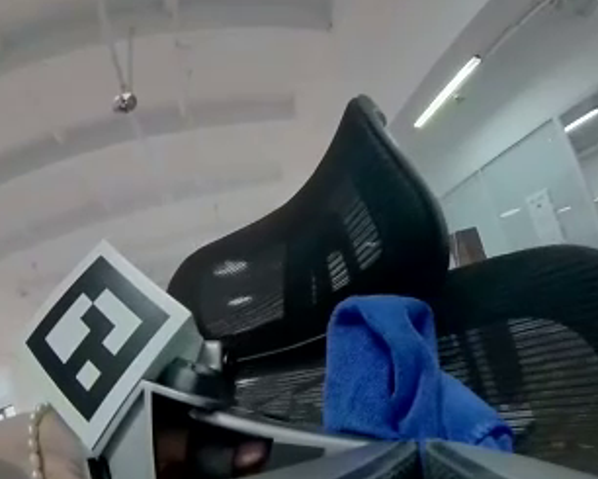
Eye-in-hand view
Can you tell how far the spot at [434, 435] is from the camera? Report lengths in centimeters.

10.9

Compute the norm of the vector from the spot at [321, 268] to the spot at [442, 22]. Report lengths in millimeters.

1768

